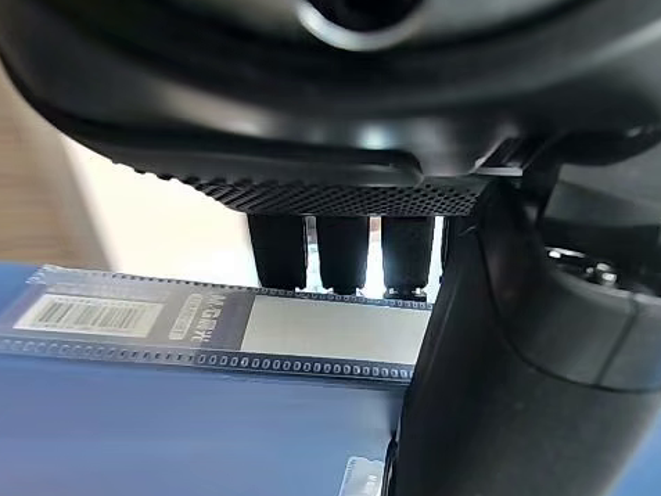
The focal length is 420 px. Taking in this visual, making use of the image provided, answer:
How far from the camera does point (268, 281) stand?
0.428ft

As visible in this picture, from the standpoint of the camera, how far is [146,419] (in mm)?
118

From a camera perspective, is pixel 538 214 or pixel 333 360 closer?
pixel 538 214

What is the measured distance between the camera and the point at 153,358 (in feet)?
0.353

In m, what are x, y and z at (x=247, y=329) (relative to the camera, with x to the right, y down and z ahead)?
(-0.021, 0.021, 0.112)

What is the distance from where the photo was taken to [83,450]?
135mm

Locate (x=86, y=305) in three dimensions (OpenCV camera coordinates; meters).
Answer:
(-0.064, 0.016, 0.122)

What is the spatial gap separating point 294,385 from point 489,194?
64 mm

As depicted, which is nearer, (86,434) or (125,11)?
(125,11)

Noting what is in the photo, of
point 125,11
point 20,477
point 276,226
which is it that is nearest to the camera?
point 125,11

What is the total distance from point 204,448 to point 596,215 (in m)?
0.116

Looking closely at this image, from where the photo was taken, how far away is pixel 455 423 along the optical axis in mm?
61

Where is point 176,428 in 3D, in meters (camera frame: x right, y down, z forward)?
(-0.042, 0.049, 0.118)

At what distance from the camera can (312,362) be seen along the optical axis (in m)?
0.102

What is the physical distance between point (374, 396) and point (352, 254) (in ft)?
0.128

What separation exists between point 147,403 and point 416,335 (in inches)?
2.83

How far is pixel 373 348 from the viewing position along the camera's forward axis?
102 mm

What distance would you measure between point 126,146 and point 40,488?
158 mm

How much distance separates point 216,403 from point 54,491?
98 millimetres

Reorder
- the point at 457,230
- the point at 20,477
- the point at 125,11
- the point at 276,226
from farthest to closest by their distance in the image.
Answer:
the point at 20,477 → the point at 276,226 → the point at 457,230 → the point at 125,11

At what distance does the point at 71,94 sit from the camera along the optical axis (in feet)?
0.188

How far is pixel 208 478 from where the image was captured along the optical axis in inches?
5.07
